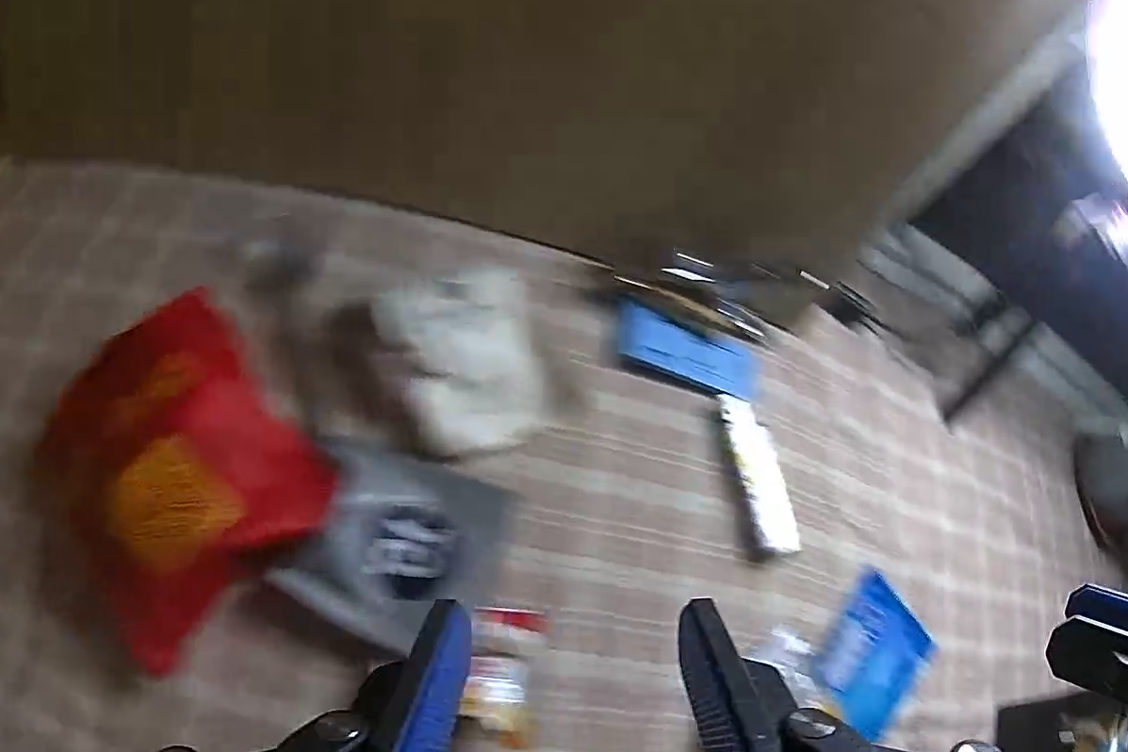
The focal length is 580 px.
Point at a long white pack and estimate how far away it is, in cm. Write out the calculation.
Pixel: (760, 483)
Endpoints: (732, 397), (785, 556)
Span in the image = sqrt((785 - 732)^2 + (556 - 397)^2) = 168 px
Real span ≈ 8.5 cm
Distance = focal length * real span / span in the image = 580 * 8.5 / 168 = 29.3 cm
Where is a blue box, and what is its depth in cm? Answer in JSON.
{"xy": [684, 356], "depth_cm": 28.4}
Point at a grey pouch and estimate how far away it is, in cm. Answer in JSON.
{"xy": [406, 545], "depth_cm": 21.1}
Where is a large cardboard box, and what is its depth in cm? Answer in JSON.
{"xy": [444, 12], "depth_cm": 17.9}
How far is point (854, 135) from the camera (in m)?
0.215
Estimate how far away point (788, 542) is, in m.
0.268
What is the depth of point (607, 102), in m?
0.216
